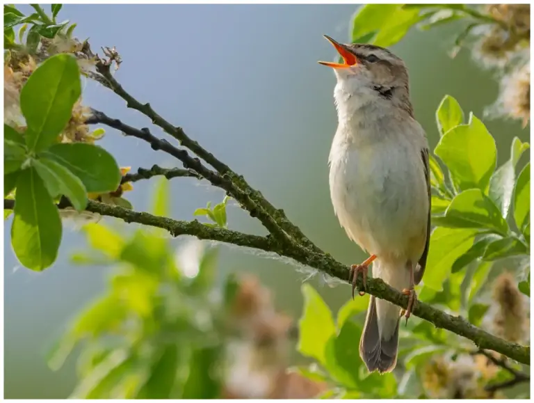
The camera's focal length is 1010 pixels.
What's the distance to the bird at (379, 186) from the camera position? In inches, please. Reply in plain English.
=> From the lens, the bird at (379, 186) is about 15.2 inches away.
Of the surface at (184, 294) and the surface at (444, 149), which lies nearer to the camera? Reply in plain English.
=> The surface at (184, 294) and the surface at (444, 149) differ in depth, and the closer of them is the surface at (444, 149).
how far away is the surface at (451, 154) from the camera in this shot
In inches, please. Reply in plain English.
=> The depth at the surface at (451, 154) is 12.3 inches.
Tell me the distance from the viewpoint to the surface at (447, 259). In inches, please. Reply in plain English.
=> The distance from the camera to the surface at (447, 259) is 12.7 inches.
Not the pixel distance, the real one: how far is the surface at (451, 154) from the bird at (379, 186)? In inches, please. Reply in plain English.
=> The 3D distance between the surface at (451, 154) and the bird at (379, 186) comes to 3.0 inches.
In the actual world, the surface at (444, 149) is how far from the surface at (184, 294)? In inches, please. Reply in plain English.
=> Taking depth into account, the surface at (444, 149) and the surface at (184, 294) are 5.1 inches apart.
